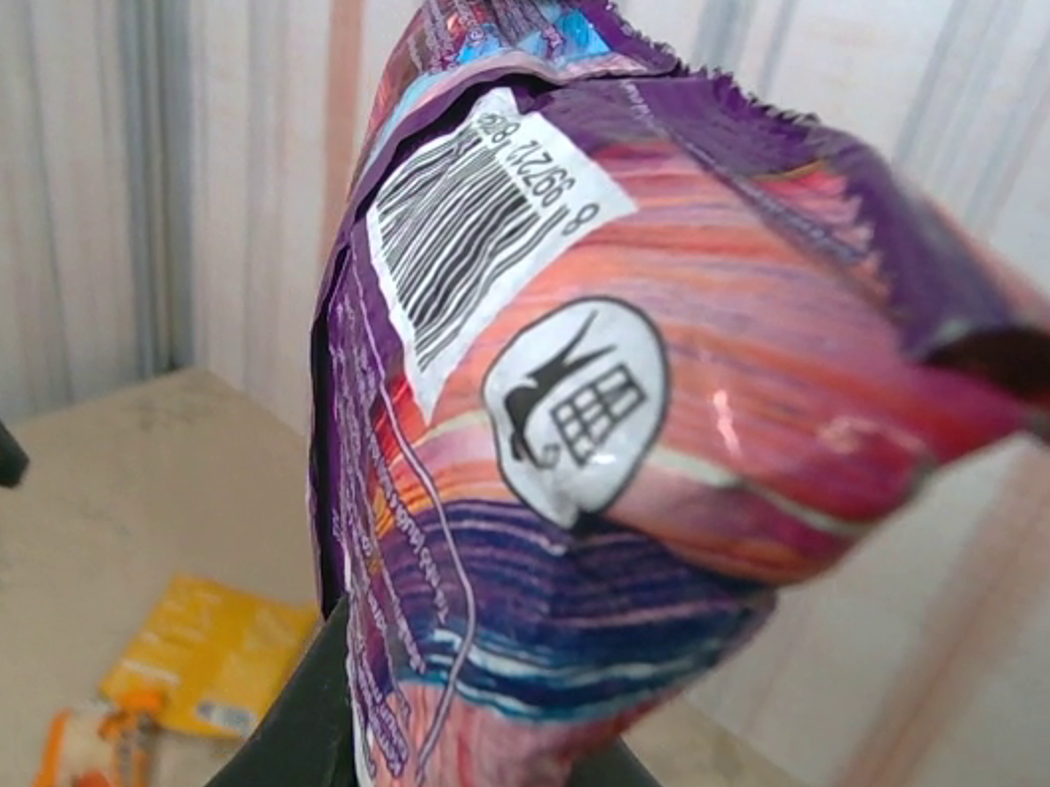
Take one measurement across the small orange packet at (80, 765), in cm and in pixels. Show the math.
True size ≈ 7.3 cm
Endpoints: (42, 760), (148, 775)
Apparent size = sqrt((148 - 42)^2 + (775 - 760)^2) = 107 px
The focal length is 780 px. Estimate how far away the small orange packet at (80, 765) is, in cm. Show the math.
Depth = focal length * true size / apparent size = 780 * 7.3 / 107 = 53.2 cm
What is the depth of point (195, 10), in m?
0.863
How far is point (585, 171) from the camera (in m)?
0.065
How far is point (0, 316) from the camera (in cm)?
90.5
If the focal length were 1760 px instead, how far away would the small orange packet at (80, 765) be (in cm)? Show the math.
Depth = focal length * true size / apparent size = 1760 * 7.3 / 107 = 120.1 cm
